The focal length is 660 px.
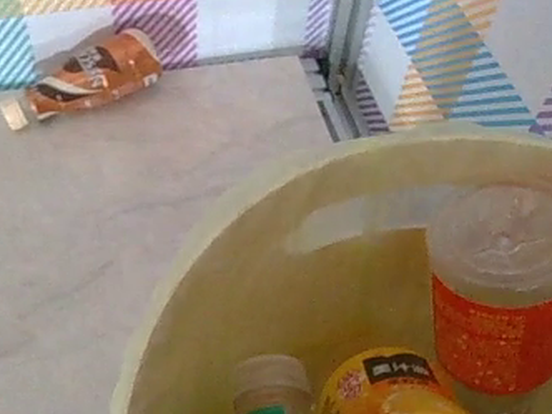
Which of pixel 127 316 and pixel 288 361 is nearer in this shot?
pixel 288 361

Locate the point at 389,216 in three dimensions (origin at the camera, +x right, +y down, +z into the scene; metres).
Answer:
(0.049, 0.005, 0.292)

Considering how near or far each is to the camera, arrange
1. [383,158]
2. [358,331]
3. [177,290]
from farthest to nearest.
[358,331], [383,158], [177,290]

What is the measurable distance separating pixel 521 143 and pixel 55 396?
0.38 meters

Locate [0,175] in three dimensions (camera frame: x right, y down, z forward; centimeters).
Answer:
(-26.9, -3.1, 62.0)

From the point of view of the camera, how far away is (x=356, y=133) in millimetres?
728

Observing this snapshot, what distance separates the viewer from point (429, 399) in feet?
0.80

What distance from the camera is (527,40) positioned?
489 mm

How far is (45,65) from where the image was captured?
69.9 centimetres

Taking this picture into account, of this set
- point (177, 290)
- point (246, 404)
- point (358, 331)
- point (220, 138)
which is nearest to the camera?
point (177, 290)

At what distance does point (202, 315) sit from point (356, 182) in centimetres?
8.2

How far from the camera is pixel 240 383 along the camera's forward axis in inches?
11.88

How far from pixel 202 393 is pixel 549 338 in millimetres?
140

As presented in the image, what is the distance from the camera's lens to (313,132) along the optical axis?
69.4 cm

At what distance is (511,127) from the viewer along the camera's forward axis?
1.707ft

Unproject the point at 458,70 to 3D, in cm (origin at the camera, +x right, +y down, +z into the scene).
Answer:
(15.1, -11.3, 58.1)

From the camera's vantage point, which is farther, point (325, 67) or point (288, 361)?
point (325, 67)

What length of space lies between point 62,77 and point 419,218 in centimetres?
46.5

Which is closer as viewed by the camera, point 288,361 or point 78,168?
point 288,361

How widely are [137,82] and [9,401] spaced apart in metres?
0.34

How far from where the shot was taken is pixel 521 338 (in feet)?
0.84

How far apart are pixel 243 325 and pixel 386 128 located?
1.584 feet

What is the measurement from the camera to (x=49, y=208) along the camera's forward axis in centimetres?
60.0
